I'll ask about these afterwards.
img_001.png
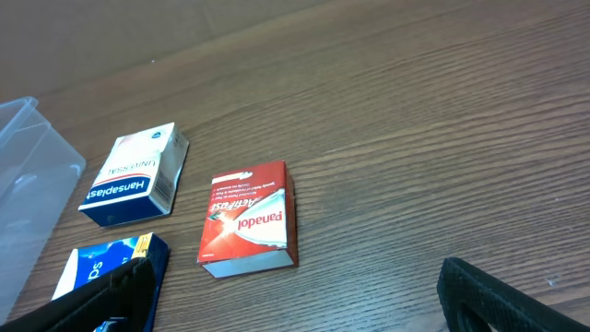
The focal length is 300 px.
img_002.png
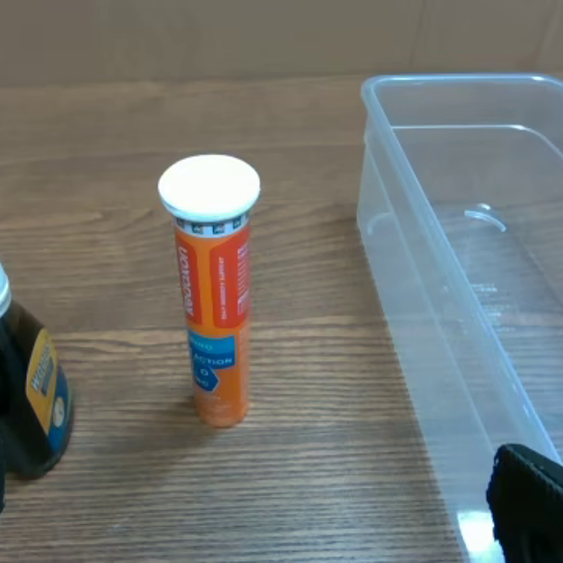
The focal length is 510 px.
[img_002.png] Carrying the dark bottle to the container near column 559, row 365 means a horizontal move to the right in the frame.
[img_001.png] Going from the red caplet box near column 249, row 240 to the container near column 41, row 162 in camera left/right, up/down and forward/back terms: 0.246 m to the left, 0.057 m up and 0.109 m forward.
